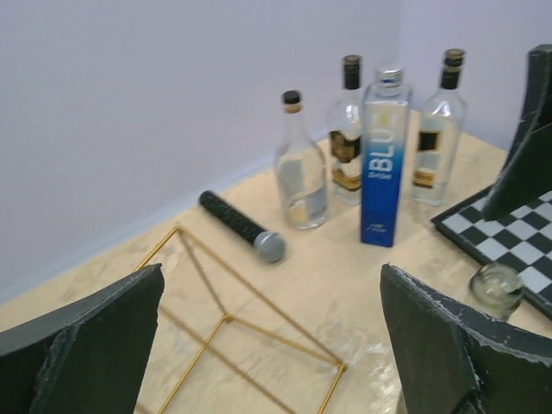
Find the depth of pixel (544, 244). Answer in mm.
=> 571 mm
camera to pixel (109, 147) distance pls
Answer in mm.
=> 671 mm
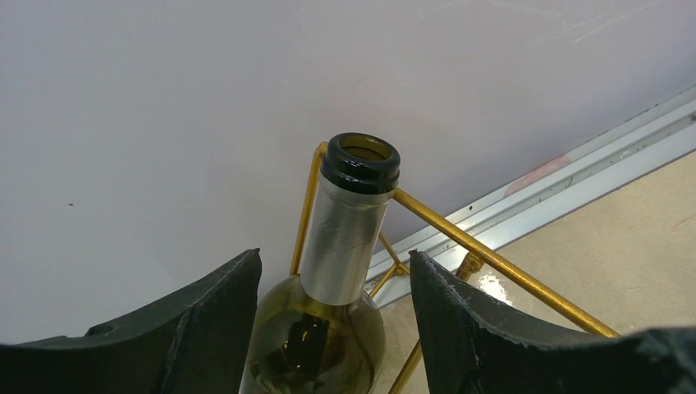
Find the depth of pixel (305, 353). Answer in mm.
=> 156 mm
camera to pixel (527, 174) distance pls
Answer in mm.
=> 340 mm
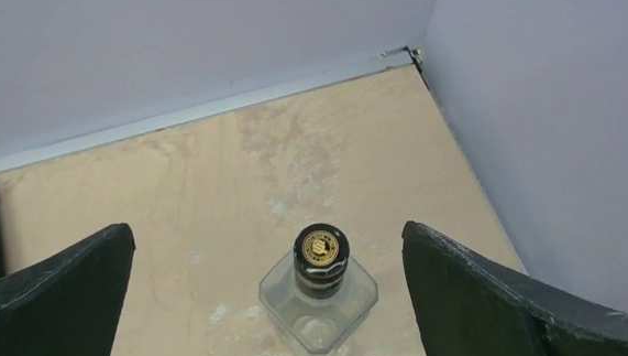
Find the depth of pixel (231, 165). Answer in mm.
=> 584 mm
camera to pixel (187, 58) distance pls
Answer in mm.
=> 570 mm
